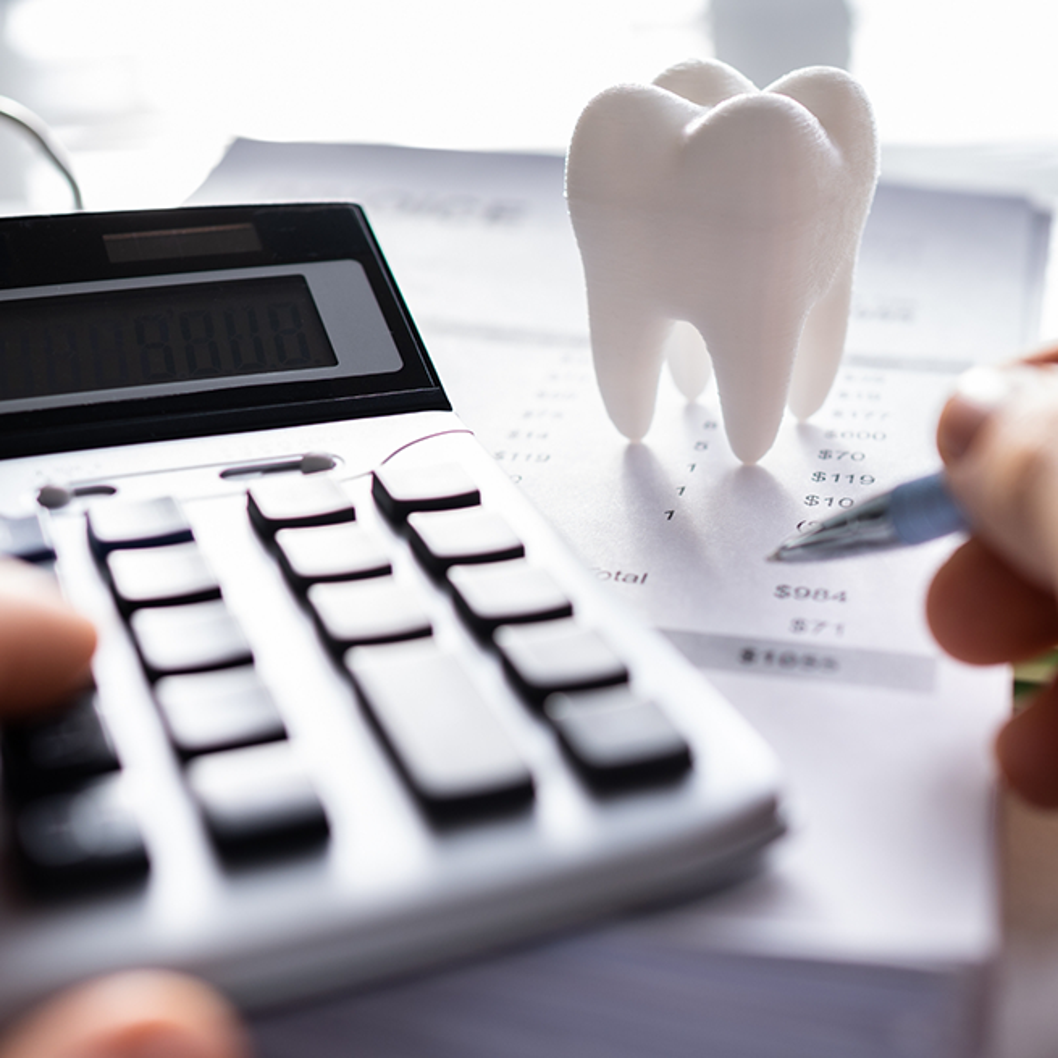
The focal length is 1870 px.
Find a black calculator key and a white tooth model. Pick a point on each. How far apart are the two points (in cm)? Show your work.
Black calculator key: at (440, 729), depth: about 21.6 cm
White tooth model: at (721, 239), depth: about 28.2 cm
Offset in the image plane: about 7.8 cm
Depth offset = 28.2 - 21.6 = 6.6 cm
Straight-line distance = sqrt(offset in the image plane^2 + depth offset^2) = sqrt(7.8^2 + 6.6^2) = 10.2 cm
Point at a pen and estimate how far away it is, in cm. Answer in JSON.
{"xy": [881, 524], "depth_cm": 25.6}
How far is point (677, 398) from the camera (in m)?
0.344
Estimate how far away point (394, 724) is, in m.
0.217
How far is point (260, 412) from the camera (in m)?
0.294
